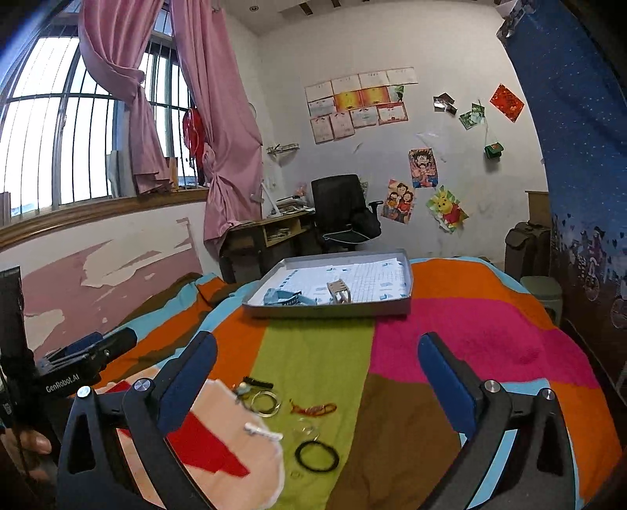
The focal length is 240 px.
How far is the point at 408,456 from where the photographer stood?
208 millimetres

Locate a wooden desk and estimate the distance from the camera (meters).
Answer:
(270,232), 1.494 meters

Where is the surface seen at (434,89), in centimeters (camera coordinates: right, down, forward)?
(112.9, -167.5, 164.1)

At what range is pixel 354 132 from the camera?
2.055 metres

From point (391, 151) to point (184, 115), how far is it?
177.9 centimetres

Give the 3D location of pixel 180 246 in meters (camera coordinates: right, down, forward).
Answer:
(-0.764, -0.102, 1.203)

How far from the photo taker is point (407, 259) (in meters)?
0.528

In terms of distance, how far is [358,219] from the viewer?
1.794 metres

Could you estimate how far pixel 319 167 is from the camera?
2.272 m

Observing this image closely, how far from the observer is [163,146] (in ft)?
3.792

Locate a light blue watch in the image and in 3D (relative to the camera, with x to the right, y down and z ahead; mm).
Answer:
(288, 297), at (-60, 70, 508)

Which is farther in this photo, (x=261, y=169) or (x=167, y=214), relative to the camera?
(x=261, y=169)

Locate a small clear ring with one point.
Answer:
(308, 426)

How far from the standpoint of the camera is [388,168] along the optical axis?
2055 millimetres

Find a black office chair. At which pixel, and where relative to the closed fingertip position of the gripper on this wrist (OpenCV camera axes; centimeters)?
(345,212), offset (24.1, -48.0, 186.5)

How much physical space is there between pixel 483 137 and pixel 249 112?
2129 mm

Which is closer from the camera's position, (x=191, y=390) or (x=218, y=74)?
(x=191, y=390)

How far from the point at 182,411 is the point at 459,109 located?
8.474 ft

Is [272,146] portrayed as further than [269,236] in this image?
Yes

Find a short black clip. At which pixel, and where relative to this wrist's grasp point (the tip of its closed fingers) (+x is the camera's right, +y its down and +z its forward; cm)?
[257,381], offset (-10.4, 16.6, 24.7)

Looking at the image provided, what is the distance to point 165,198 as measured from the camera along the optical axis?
3.613 feet

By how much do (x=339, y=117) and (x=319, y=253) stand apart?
1.421m
